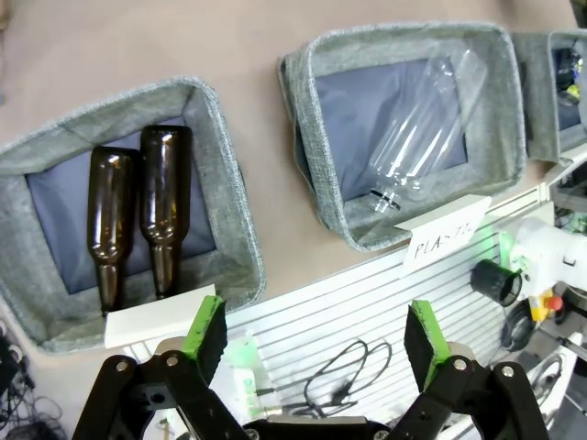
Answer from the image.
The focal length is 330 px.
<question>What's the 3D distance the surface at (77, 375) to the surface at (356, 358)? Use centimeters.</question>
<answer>118.8 centimeters.</answer>
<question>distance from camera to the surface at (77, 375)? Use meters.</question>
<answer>1.093 meters.</answer>
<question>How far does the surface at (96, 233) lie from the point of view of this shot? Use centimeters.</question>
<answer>29.7 centimeters.</answer>
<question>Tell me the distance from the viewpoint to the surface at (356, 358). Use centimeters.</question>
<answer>64.3 centimeters.</answer>
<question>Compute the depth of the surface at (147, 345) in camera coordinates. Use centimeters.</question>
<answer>53.5 centimeters.</answer>
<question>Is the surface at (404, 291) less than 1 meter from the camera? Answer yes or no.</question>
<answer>Yes.</answer>
